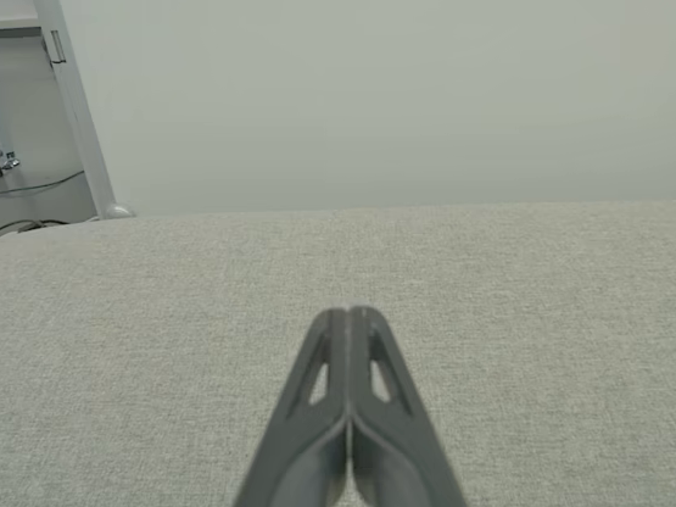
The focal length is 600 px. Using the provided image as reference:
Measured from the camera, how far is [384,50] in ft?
2.074

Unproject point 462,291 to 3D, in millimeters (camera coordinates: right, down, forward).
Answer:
(75, 23, 357)

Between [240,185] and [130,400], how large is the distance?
0.468m

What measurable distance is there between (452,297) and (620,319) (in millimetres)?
92

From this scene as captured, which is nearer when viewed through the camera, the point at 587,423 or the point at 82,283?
the point at 587,423

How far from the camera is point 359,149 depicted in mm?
695

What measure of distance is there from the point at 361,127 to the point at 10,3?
8.870ft

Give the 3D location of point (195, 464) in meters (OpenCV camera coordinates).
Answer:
(-0.064, 0.095, 0.261)

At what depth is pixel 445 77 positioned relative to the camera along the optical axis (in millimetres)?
643

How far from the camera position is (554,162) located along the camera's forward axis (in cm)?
68.7

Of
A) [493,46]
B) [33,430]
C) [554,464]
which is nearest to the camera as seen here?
[554,464]

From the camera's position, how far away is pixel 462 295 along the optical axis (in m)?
0.355

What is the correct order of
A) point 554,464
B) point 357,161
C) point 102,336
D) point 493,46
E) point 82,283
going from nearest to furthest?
point 554,464 < point 102,336 < point 82,283 < point 493,46 < point 357,161

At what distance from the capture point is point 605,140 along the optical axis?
668mm

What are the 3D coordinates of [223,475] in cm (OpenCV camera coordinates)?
(-5.0, 9.8, 25.5)

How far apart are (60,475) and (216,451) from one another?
72 millimetres

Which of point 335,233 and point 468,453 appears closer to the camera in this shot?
point 468,453

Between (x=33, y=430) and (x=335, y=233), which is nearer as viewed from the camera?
(x=33, y=430)

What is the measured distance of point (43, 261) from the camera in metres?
0.437

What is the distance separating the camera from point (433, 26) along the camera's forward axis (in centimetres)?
61.5

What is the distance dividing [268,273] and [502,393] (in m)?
0.171

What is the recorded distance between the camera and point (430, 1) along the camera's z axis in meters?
0.602

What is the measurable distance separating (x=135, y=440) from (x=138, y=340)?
0.251 feet
